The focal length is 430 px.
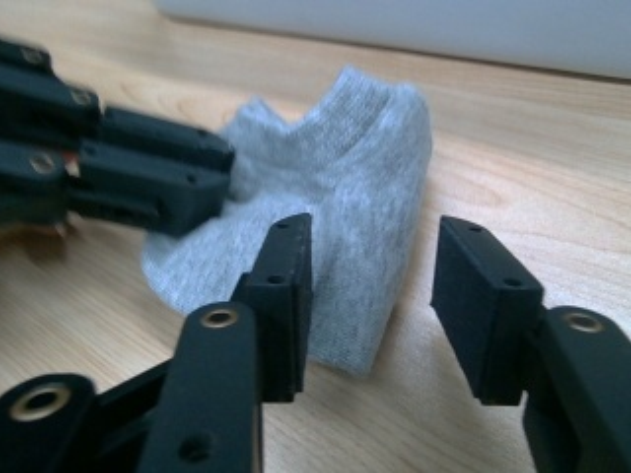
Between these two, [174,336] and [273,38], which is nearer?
[174,336]

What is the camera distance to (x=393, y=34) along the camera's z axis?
0.593 feet

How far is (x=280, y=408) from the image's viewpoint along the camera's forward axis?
0.117 metres

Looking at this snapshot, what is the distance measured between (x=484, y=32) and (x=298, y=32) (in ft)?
0.300

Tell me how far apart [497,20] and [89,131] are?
0.144 meters

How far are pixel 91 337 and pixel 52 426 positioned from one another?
0.104 metres

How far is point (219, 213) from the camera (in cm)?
12.9

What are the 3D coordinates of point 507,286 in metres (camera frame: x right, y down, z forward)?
(0.030, 0.008, 0.066)

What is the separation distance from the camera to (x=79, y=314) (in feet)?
0.502

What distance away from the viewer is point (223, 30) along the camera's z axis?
0.778 feet

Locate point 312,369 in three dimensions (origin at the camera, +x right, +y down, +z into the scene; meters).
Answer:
(-0.001, 0.037, 0.120)

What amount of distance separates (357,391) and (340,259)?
4.0cm

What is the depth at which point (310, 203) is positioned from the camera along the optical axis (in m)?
0.112

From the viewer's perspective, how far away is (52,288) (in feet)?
0.535

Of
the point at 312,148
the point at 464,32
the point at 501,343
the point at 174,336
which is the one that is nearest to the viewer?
the point at 501,343

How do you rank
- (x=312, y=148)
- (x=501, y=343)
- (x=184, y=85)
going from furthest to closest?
(x=184, y=85) → (x=312, y=148) → (x=501, y=343)

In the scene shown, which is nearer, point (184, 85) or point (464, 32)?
point (464, 32)

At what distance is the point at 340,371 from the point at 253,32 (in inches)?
7.36

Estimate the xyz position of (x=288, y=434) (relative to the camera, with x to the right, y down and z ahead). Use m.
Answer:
(-0.007, 0.052, 0.113)

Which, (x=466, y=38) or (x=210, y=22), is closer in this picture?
(x=466, y=38)

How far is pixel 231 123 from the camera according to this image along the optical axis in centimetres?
13.9

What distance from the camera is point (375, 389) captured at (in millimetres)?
113

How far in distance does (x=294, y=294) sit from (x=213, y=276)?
3.8 cm
